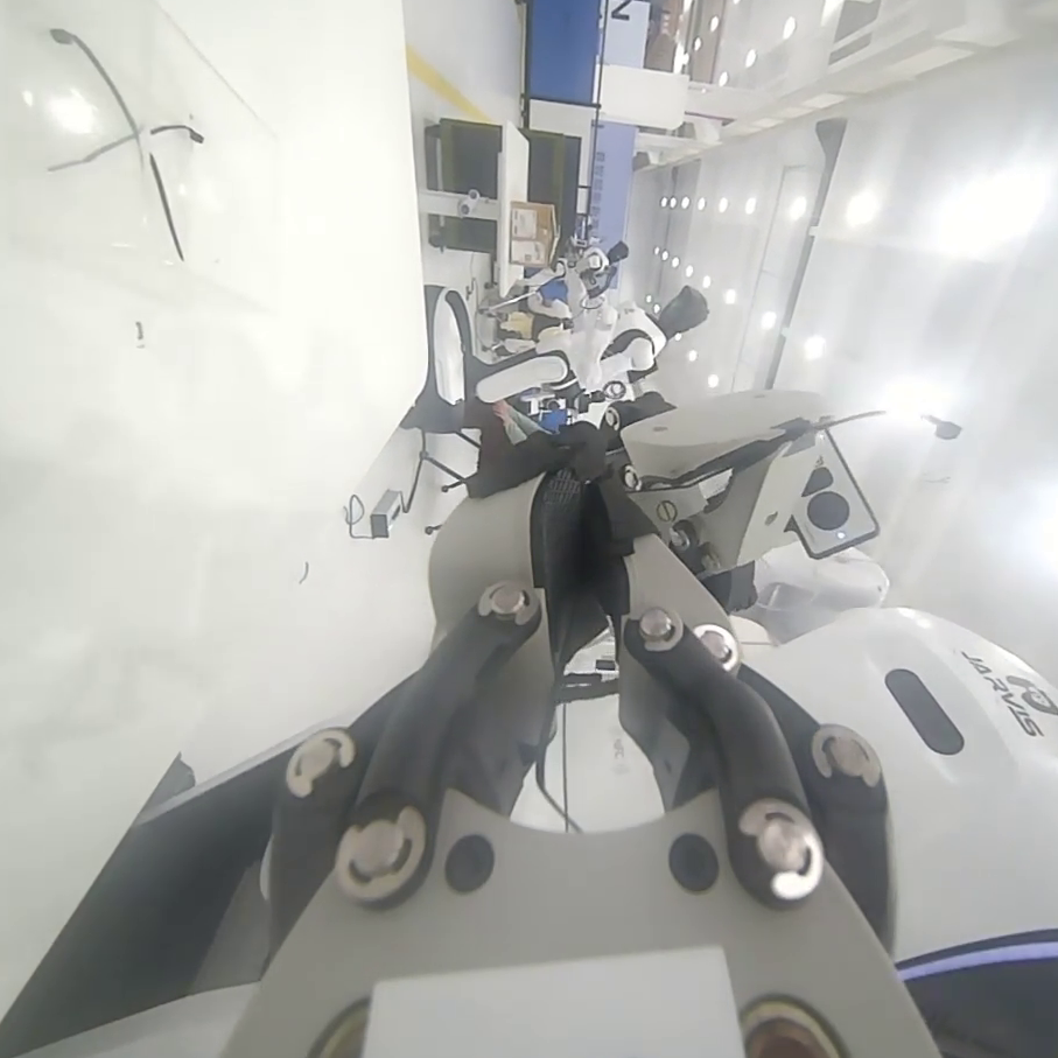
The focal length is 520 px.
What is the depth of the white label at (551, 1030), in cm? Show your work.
Physical span ≈ 3.4 cm
Edges: (369, 1030), (738, 1030)
Apparent span = 738 - 369 = 369 px
Distance = focal length × physical span / apparent span = 520 × 3.4 / 369 = 4.8 cm
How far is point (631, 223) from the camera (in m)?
6.235
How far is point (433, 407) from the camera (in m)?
2.546
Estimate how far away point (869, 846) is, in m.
0.063
